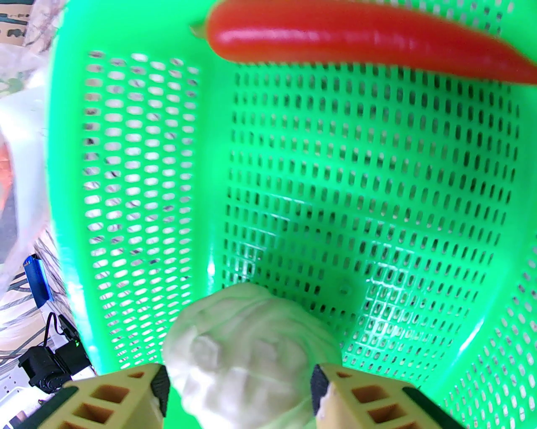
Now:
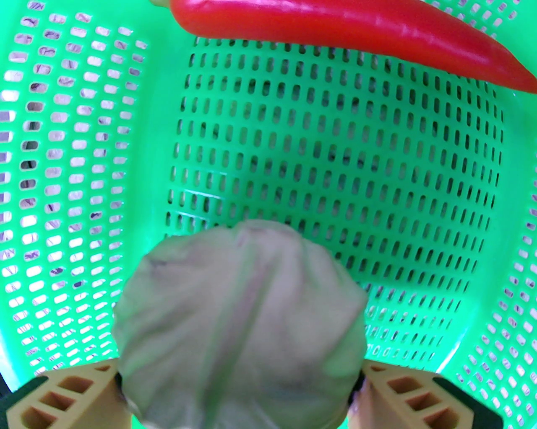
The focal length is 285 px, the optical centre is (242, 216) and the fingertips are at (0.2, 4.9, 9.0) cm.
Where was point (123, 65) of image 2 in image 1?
[181, 89]
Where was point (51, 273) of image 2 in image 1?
[131, 253]
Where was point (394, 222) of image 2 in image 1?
[411, 215]
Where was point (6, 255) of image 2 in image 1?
[95, 241]
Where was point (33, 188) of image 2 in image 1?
[117, 190]
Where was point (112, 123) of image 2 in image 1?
[177, 137]
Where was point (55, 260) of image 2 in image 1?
[134, 243]
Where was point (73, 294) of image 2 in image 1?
[148, 269]
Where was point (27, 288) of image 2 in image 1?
[110, 265]
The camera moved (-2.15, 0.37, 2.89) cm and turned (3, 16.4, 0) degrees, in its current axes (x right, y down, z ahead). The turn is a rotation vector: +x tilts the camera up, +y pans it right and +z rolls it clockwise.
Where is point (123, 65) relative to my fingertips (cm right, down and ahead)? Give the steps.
Match in image 1: (181, 89)
Lens distortion: too large to triangulate
Depth by eye: about 10.4 cm
Right of the camera: about -5.3 cm
Down from the camera: about -6.8 cm
Offset = (right, down, depth) - fingertips = (-5.3, -6.8, 10.4) - (0.2, 4.9, 9.0) = (-5.5, -11.7, 1.4) cm
Would the fingertips close on that exact spot? no
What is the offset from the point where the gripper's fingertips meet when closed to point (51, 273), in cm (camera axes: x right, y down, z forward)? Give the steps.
Match in image 1: (131, 253)
Lens distortion: too large to triangulate
Depth by eye: about 9.9 cm
Right of the camera: about -8.3 cm
Down from the camera: about 2.5 cm
Offset = (right, down, depth) - fingertips = (-8.3, 2.5, 9.9) - (0.2, 4.9, 9.0) = (-8.5, -2.4, 0.9) cm
Would the fingertips close on that exact spot? no
